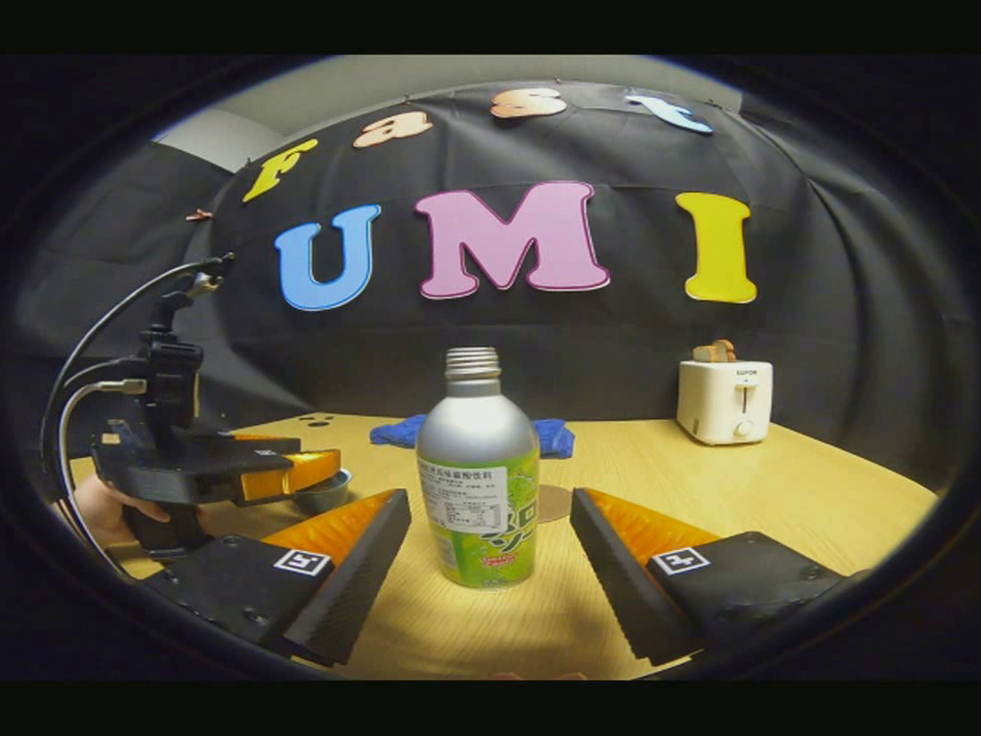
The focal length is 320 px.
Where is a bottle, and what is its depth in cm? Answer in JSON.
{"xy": [476, 441], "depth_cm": 15.4}
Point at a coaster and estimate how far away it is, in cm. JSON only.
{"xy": [554, 497], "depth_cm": 34.4}
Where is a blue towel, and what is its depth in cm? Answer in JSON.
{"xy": [390, 432], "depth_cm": 59.4}
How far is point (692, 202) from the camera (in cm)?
48.9
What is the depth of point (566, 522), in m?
0.283
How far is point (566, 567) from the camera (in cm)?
21.0
